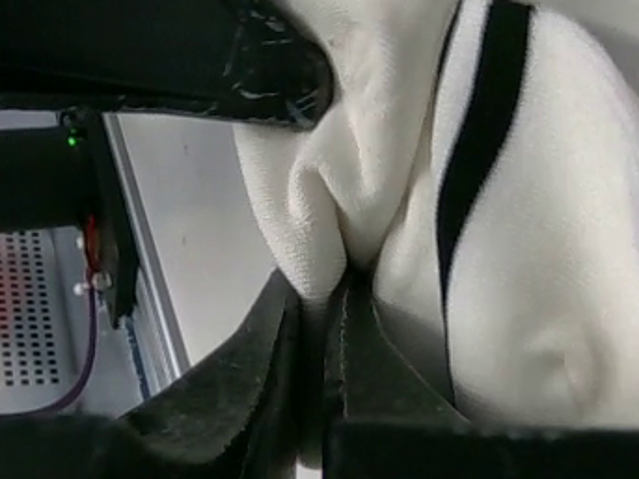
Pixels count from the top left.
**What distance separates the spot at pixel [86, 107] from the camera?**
13.3 centimeters

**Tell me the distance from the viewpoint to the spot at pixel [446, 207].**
10.3 centimeters

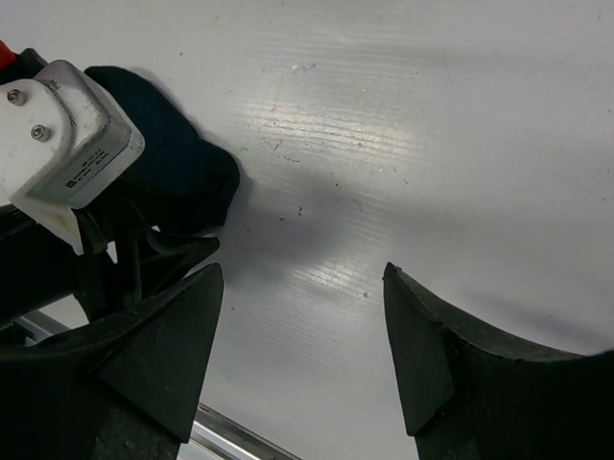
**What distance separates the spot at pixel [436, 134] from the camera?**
23.5 centimeters

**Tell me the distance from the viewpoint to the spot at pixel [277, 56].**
27.8 centimeters

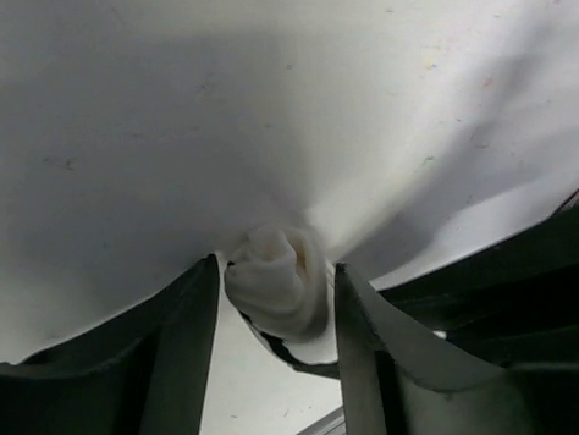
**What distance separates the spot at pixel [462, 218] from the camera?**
26.9 centimeters

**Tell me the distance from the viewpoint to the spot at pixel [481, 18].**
16.4 centimeters

